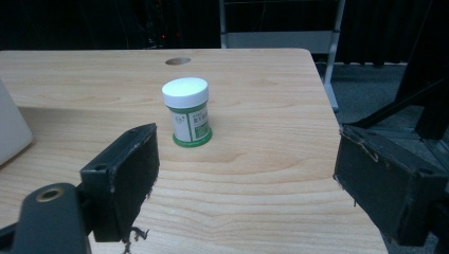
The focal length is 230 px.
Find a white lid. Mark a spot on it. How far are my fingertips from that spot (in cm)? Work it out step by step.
Where the fingertips would meet: pixel (242, 140), depth ≈ 11.2 cm
White lid: pixel (184, 91), depth ≈ 19.4 cm
Ahead = object depth − fingertip depth = 19.4 − 11.2 = 8.2 cm
Right of the fingertips ≈ -4.2 cm
Down from the fingertips ≈ -3.6 cm
Total distance = √(ahead² + right² + down²) = √(8.2² + (-4.2)² + (-3.6)²) = 9.9 cm
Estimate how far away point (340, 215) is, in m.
0.149
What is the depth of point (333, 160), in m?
0.192
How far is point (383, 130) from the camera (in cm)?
113.1
